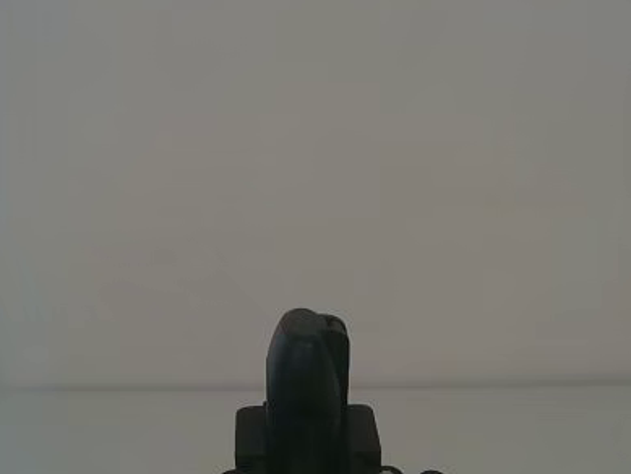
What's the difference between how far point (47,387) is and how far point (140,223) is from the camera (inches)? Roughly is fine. Point (47,387) sits 4 in further back.
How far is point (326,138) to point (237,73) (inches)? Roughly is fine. It comes to 3 in.
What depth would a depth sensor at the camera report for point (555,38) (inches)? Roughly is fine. I'd estimate 18 in.
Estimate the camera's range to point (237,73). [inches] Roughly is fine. Approximately 20 in.
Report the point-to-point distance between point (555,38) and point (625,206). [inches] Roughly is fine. My estimate is 5 in.
